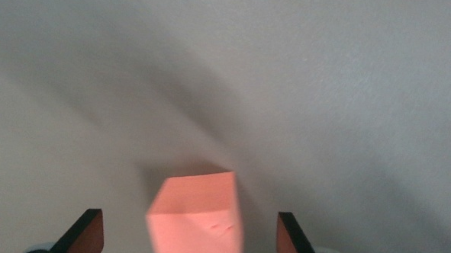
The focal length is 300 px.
The gap between the jaw tips and the small pinkish-red matte foam cube is about four centimetres.
